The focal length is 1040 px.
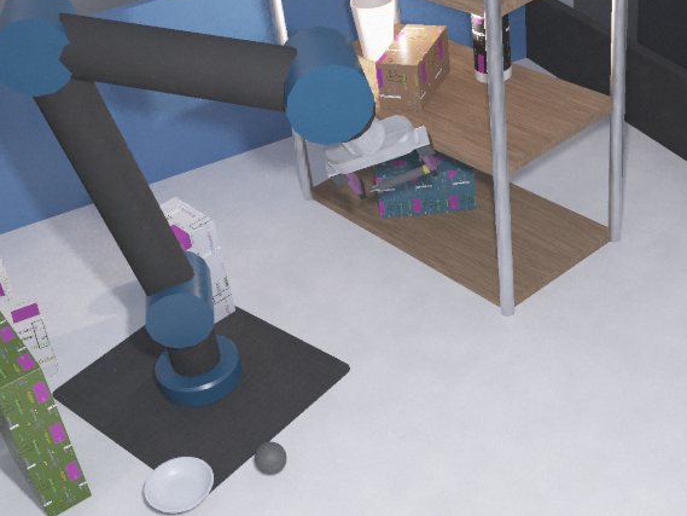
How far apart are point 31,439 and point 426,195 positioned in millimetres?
733

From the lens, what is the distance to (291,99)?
1.020 metres

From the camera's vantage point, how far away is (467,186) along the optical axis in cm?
162.9

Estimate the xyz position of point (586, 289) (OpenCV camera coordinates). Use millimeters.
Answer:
(343, 44, 1489)

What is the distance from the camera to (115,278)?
1658mm

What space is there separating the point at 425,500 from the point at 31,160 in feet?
3.109

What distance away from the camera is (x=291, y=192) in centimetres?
179.5

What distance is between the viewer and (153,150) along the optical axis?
6.066ft

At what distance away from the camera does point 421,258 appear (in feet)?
5.191

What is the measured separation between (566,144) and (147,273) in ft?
2.772

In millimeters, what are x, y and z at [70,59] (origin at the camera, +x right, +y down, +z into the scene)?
(-289, -210, 1082)

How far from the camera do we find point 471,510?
120.3 centimetres

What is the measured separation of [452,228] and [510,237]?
240 millimetres

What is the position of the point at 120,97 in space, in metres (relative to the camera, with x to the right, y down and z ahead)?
(-0.386, -0.278, 1.770)

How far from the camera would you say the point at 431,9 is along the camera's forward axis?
1.935 m

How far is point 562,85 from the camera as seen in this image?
148.7 cm
